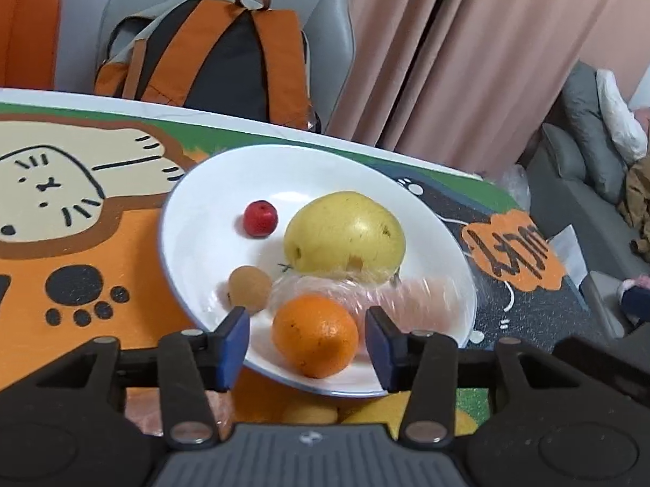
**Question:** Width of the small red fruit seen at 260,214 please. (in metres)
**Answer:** 0.023 metres.

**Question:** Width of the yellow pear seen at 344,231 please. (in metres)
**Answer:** 0.072 metres.

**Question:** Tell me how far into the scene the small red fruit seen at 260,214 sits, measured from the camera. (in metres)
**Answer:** 0.266 metres.

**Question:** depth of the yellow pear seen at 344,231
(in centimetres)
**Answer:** 22.2 centimetres.

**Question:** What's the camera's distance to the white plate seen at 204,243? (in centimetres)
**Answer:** 23.9 centimetres.

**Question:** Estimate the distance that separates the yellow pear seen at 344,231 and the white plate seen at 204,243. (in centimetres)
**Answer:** 8.6 centimetres.

